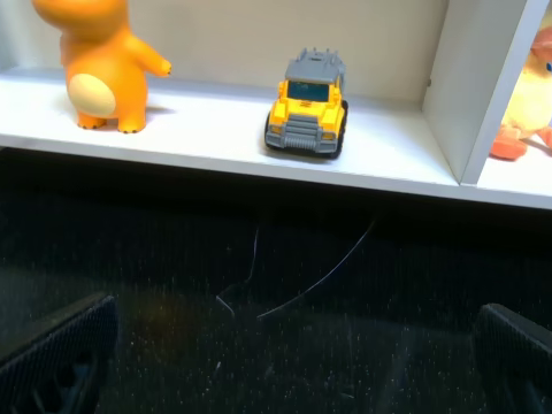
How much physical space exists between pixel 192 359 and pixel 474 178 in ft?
0.807

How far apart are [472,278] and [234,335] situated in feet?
0.705

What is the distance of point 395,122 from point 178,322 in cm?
28.5

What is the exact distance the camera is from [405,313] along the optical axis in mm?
294

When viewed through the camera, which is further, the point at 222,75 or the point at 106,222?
the point at 222,75

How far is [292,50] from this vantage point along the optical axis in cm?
43.0

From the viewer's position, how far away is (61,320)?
3.18 inches

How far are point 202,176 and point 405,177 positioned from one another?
254 mm

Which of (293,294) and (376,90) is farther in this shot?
(376,90)

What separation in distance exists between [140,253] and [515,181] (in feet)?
1.059

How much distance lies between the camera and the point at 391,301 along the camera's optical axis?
0.304 m

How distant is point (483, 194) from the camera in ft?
0.946

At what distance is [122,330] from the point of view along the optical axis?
10.62 inches

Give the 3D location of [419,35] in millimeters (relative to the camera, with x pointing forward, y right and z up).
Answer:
(401, 155, 186)

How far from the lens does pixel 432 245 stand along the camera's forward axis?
1.202 ft

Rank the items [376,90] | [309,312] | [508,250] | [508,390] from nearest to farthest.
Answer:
[508,390]
[309,312]
[508,250]
[376,90]

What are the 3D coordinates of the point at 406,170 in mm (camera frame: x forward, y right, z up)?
(302, 106, 29)

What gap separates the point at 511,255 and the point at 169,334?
31.9 centimetres

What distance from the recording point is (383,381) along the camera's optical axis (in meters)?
0.245

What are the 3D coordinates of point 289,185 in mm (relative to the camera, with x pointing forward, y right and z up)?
(448, 16, 25)

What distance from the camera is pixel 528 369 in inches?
2.99

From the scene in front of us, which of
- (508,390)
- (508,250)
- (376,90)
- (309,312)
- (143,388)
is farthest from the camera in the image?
(376,90)

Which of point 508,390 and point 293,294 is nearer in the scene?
point 508,390
